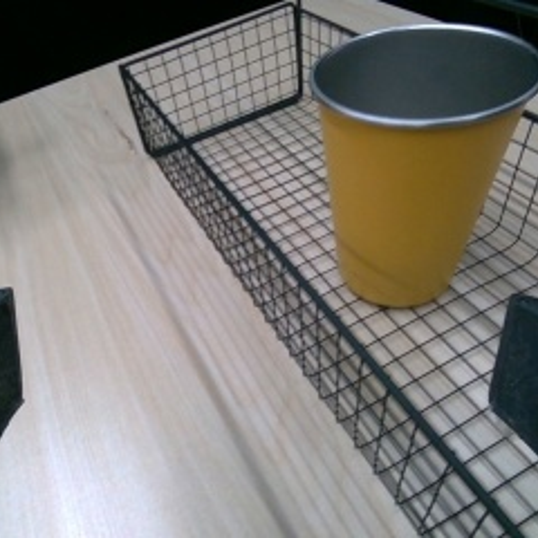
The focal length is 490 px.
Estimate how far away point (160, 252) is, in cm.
31.8
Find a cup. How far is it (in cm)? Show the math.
Position in the image: (418, 169)
Opposite edges: (319, 111), (487, 191)
Apparent size = sqrt((487 - 319)^2 + (191 - 111)^2) = 186 px
Physical size: about 7.4 cm
Depth = focal length * physical size / apparent size = 490 * 7.4 / 186 = 19.5 cm
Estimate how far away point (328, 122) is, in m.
0.19
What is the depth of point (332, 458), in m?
0.21
